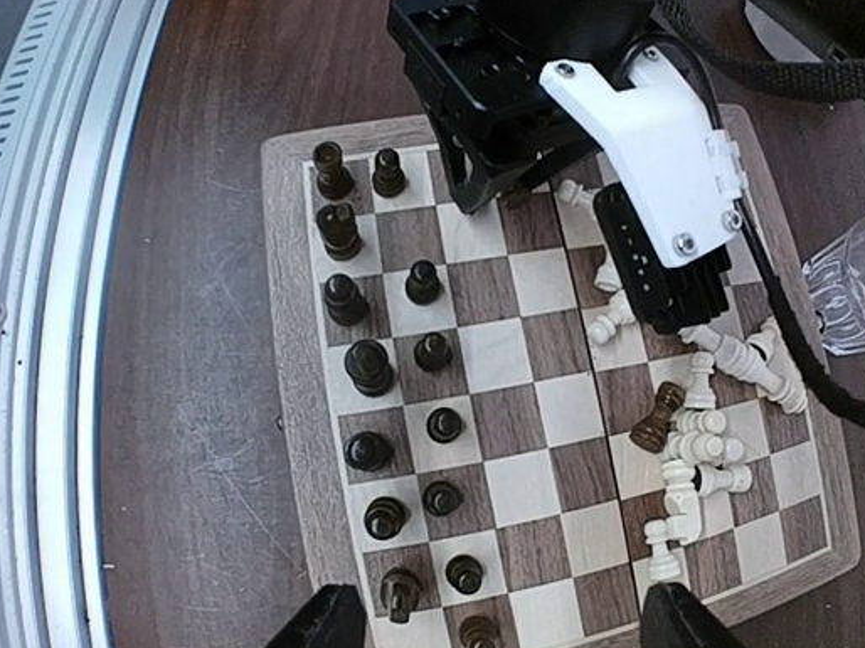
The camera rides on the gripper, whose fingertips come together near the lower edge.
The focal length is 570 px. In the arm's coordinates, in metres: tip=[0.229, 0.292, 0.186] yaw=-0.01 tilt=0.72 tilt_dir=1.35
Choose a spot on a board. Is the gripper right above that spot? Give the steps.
Board: at (561, 493)
Spot straight below the gripper: (442, 535)
Offset right in the picture ≈ 0.054 m
Offset up in the picture ≈ 0.018 m
Picture right, in the arm's axes = (cos(yaw), sin(yaw)) = (cos(-0.01), sin(-0.01)) = (1.000, -0.010)
Picture up, in the arm's axes = (-sin(yaw), cos(yaw)) = (0.010, 1.000)
Move = offset right × picture right + offset up × picture up = 0.054 × (1.000, -0.010) + 0.018 × (0.010, 1.000) = (0.054, 0.017) m
Goal = tip + move = (0.229, 0.292) + (0.054, 0.017) = (0.283, 0.309) m
Length of the move = √(0.054² + 0.017²) = 0.057 m
Lined up (within 0.02 m)? 0.057 ≥ 0.02, so no
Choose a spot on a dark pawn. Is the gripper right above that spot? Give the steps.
Dark pawn: at (389, 180)
Spot straight below the gripper: (442, 535)
Offset right in the picture ≈ -0.027 m
Offset up in the picture ≈ 0.160 m
Picture right, in the arm's axes = (cos(yaw), sin(yaw)) = (cos(-0.01), sin(-0.01)) = (1.000, -0.010)
Picture up, in the arm's axes = (-sin(yaw), cos(yaw)) = (0.010, 1.000)
Move = offset right × picture right + offset up × picture up = -0.027 × (1.000, -0.010) + 0.160 × (0.010, 1.000) = (-0.025, 0.160) m
Goal = tip + move = (0.229, 0.292) + (-0.025, 0.160) = (0.204, 0.452) m
Length of the move = √((-0.025)² + 0.160²) = 0.162 m
Lined up (within 0.02 m)? 0.162 ≥ 0.02, so no
